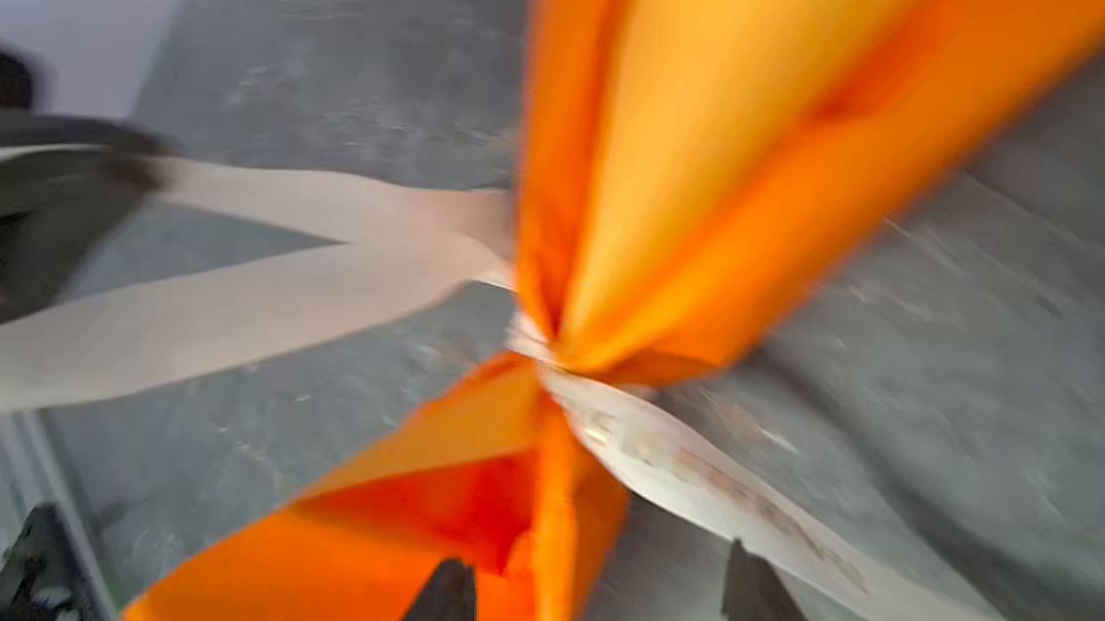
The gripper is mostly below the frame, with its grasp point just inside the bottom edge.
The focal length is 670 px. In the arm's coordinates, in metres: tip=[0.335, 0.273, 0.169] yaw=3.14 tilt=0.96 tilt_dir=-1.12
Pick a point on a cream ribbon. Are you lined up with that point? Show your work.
Cream ribbon: at (419, 240)
Where the gripper would land if it went straight down: (808, 540)
Error right in the image ≈ -0.093 m
Error up in the image ≈ 0.080 m
Image right, in the arm's axes = (cos(yaw), sin(yaw)) = (cos(3.14), sin(3.14)) = (-1.000, 0.002)
Image up, in the arm's axes = (-sin(yaw), cos(yaw)) = (-0.002, -1.000)
Move = error right · image right + error up · image up = -0.093 · (-1.000, 0.002) + 0.080 · (-0.002, -1.000) = (0.093, -0.080) m
New position = tip + move = (0.335, 0.273) + (0.093, -0.080) = (0.428, 0.193) m
Distance to move = √(0.093² + (-0.080)²) = 0.123 m
Lined up (within 0.02 m)? 0.123 ≥ 0.02, so no
